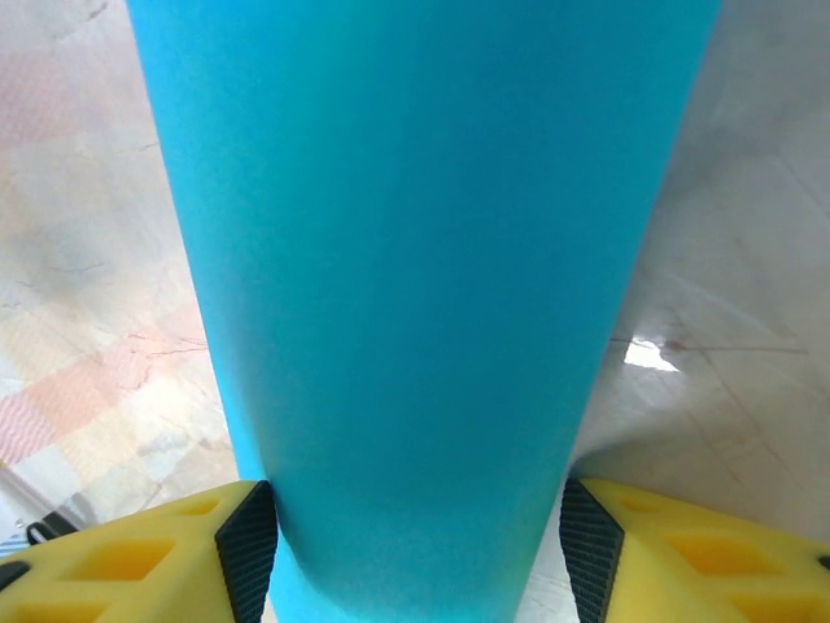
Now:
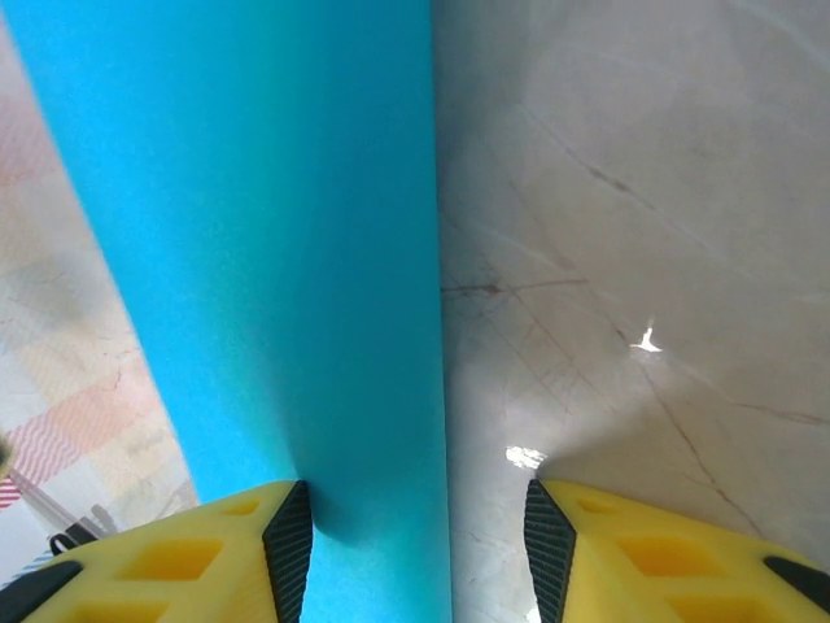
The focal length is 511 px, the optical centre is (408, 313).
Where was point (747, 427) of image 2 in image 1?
out of view
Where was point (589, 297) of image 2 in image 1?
[804, 369]
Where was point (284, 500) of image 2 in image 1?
on the gripper
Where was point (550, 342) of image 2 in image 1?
[736, 407]
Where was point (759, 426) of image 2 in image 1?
out of view
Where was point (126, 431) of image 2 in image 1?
[142, 432]
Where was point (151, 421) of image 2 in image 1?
[177, 425]
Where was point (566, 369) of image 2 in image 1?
[747, 437]
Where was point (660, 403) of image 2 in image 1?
out of view
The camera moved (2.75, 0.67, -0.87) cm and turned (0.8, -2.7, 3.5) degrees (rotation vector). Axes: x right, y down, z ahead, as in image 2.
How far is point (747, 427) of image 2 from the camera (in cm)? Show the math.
Same point in image 1: out of view, so can't triangulate
Depth ≈ 6.4 cm
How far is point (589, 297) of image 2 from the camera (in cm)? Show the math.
Same point in image 1: (804, 369)
Lens distortion: small
With the camera's turn undone = (804, 369) rotated by (-0.8, 2.7, -3.5) degrees = (848, 353)
Shift in x = 848 - 589 = 259 px
Pixels from centre = 848 - 408 = 440 px
Depth = (focal length * move right - pixels from centre * move ahead) / shift = (511 * 2.75 - 440 * (-0.87)) / 259 = (1405.25 - (-382.8)) / 259 = 1788.05 / 259 = 6.9 cm
